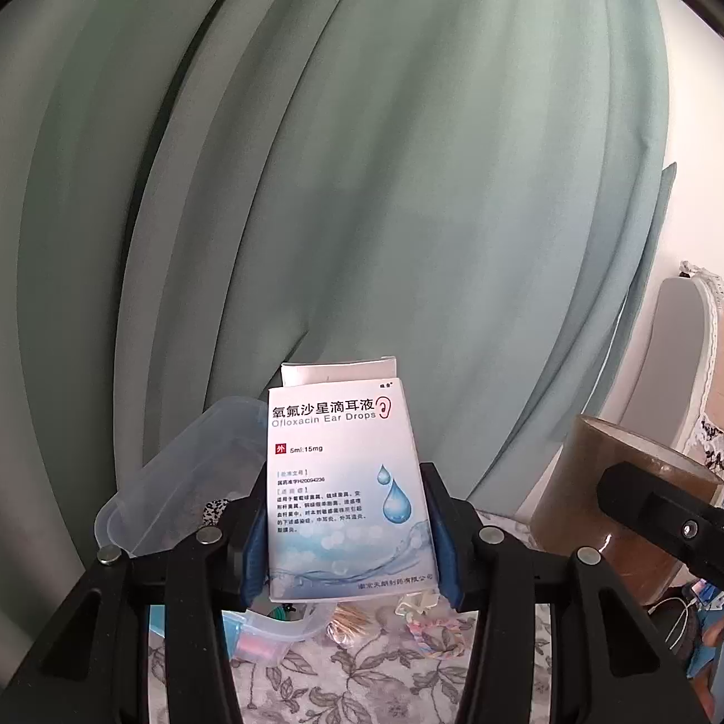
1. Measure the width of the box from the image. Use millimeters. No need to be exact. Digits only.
45
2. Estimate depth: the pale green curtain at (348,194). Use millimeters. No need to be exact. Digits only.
401
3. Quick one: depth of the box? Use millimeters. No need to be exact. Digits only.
93
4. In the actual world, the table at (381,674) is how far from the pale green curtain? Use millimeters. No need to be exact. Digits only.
585
